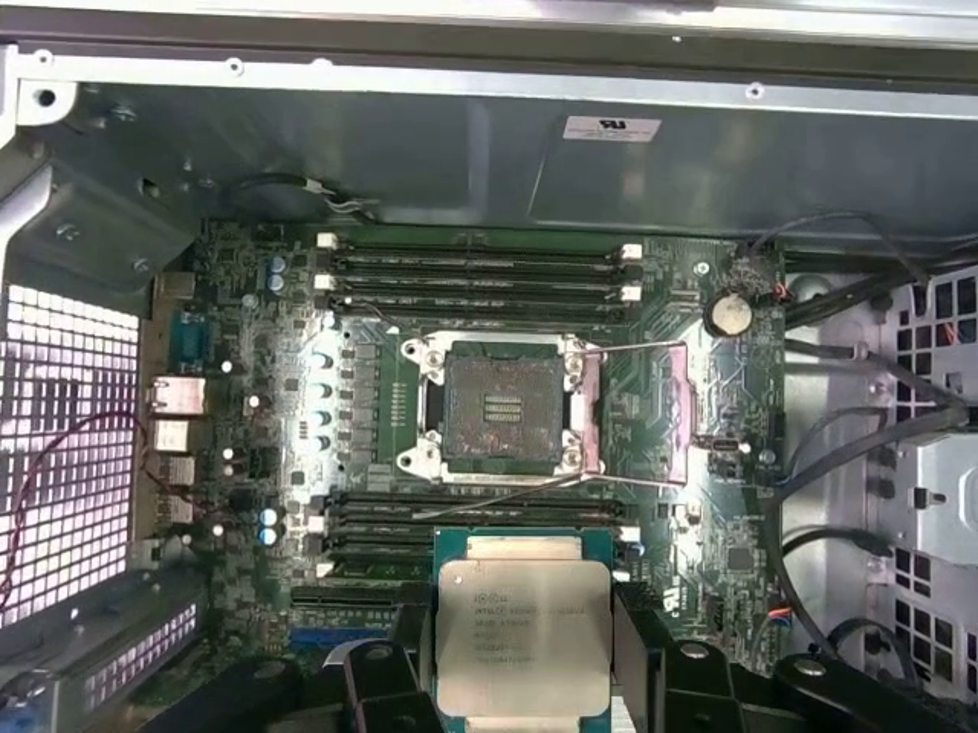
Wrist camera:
the open socket @ (498, 408) width (centimeters): 8.6
less depth (the cpu @ (521, 634) vs the motherboard @ (734, 567)): cpu
